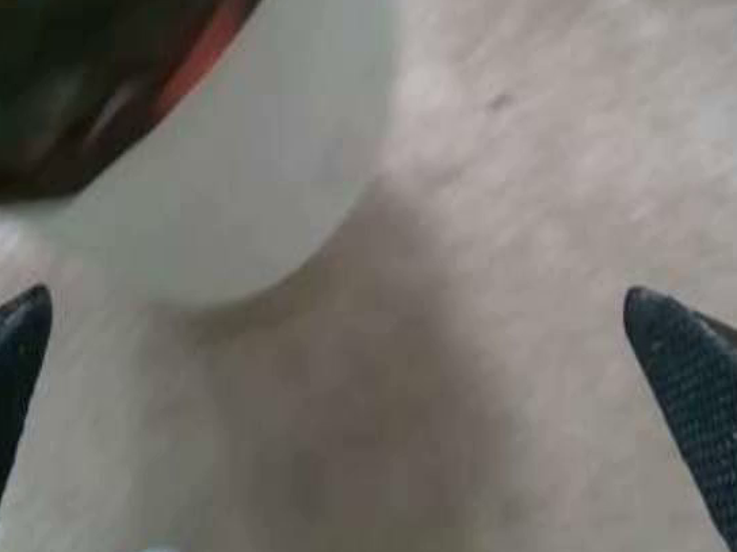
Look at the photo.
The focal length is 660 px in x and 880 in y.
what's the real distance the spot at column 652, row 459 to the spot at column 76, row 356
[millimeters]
321
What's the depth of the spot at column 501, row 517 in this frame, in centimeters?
35.0
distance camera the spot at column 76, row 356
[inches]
14.2
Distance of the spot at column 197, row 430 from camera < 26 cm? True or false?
False.
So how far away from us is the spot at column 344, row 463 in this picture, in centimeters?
35.3
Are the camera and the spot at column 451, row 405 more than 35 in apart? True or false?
False.
